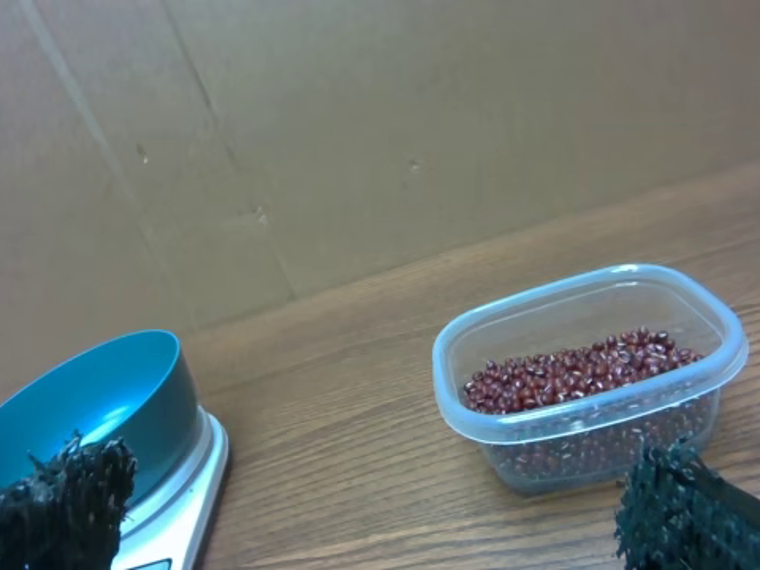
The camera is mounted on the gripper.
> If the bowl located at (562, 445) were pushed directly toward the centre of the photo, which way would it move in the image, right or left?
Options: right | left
left
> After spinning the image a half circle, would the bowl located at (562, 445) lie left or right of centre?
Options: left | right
left
